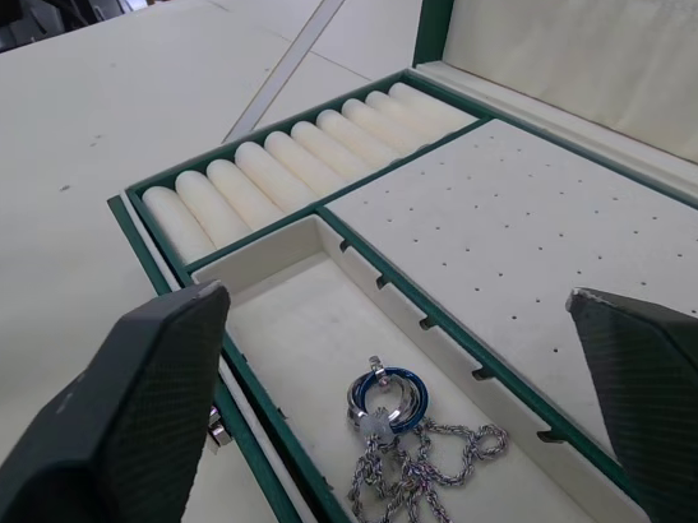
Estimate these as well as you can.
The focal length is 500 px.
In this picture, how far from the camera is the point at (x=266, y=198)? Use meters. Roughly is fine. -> approx. 0.20 m
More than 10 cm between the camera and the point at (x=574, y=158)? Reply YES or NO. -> YES
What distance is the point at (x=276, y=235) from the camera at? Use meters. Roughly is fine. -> approx. 0.18 m
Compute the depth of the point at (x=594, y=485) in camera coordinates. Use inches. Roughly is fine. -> approx. 4 in
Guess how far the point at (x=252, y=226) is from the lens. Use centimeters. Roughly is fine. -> approx. 19 cm
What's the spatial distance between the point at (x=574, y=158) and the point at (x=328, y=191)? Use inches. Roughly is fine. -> approx. 4 in
